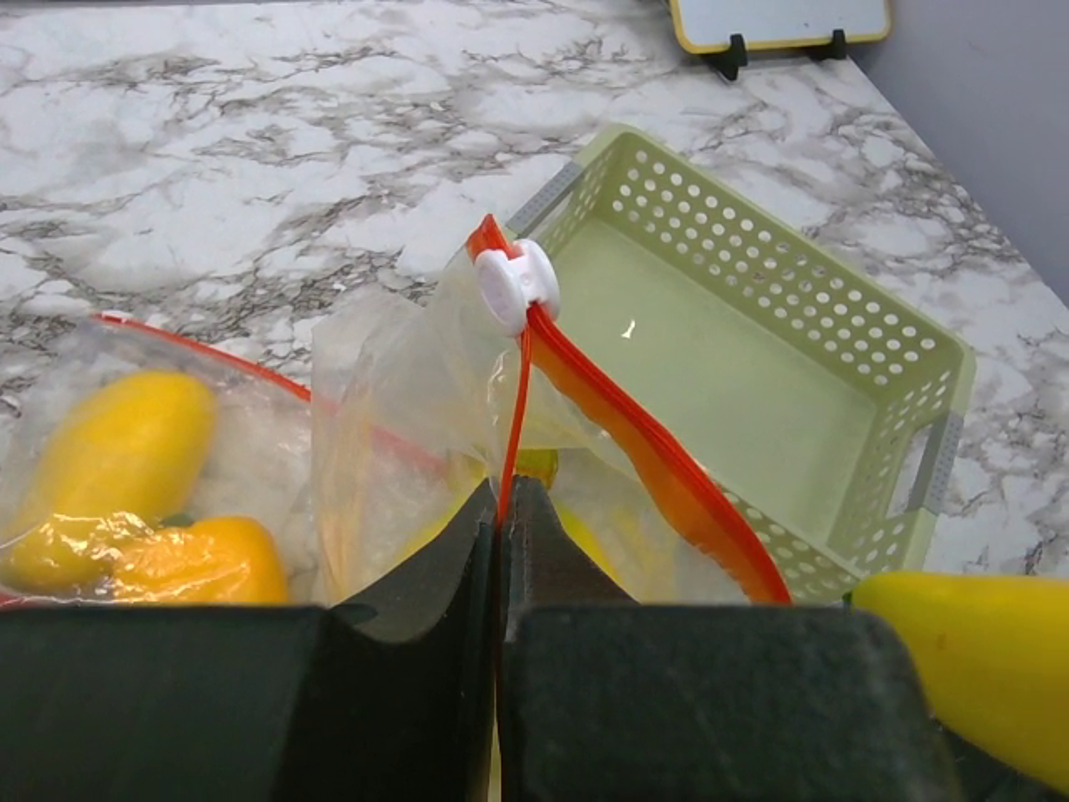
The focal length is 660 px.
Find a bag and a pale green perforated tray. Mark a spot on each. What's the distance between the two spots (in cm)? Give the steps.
Bag: at (157, 466), depth ≈ 30.4 cm
Pale green perforated tray: at (792, 375), depth ≈ 49.2 cm
Difference across the image ≈ 37.2 cm
Depth difference = 49.2 - 30.4 = 18.8 cm
Total distance = √(difference across the image² + depth difference²) = √(37.2² + 18.8²) = 41.7 cm
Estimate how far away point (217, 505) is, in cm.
35.1
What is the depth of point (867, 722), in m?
0.030
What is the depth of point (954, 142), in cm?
70.4
